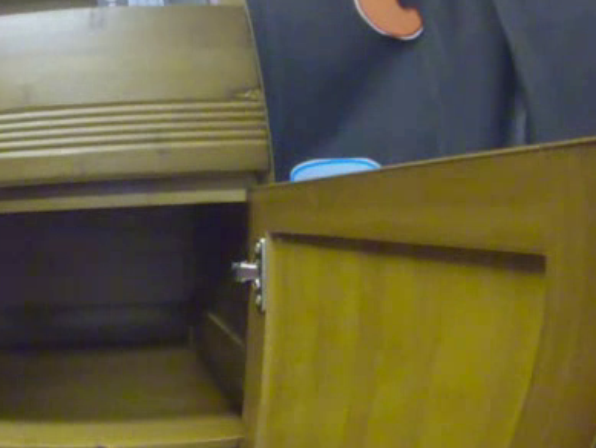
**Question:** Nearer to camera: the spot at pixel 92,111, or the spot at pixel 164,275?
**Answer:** the spot at pixel 92,111

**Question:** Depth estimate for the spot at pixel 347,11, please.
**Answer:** Close to 35.6 inches.

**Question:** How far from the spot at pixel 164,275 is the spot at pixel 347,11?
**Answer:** They're about 26.8 inches apart.

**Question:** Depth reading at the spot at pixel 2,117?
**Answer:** 11.2 inches or so.

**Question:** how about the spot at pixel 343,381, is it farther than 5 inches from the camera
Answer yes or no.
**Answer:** Yes

